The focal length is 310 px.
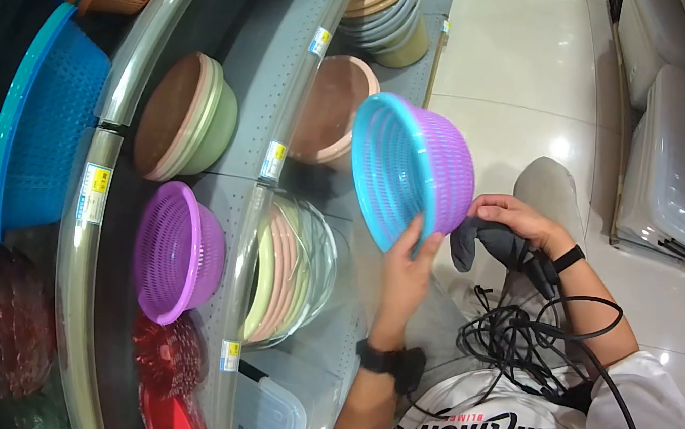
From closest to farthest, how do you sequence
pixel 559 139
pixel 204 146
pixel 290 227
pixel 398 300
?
pixel 398 300 < pixel 204 146 < pixel 290 227 < pixel 559 139

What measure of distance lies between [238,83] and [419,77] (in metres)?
0.740

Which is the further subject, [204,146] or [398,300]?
[204,146]

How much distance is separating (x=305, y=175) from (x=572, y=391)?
1.161 m

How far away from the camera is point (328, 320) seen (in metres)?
1.156

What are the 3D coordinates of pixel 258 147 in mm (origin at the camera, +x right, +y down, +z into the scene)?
(-168, -133, 593)

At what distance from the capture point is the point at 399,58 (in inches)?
42.80

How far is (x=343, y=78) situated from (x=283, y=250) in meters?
0.690

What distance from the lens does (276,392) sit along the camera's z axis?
0.770 meters

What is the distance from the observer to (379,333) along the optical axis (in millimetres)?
377

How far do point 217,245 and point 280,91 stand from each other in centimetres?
32.6

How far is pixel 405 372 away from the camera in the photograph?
0.364 metres

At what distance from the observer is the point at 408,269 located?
0.378 metres

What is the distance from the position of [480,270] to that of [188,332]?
3.139 ft

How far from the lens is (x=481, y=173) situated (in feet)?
3.555

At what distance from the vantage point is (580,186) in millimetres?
905

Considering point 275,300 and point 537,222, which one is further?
point 275,300

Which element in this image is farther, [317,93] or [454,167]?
[317,93]

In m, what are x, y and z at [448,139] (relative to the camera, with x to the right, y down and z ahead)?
(0.142, -0.104, 0.398)

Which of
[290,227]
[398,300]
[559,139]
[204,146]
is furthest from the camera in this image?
[559,139]

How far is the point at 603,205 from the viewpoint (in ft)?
2.753

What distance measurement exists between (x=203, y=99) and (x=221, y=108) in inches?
2.51

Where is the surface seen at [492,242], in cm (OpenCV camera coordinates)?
(24.1, 4.2, 46.1)
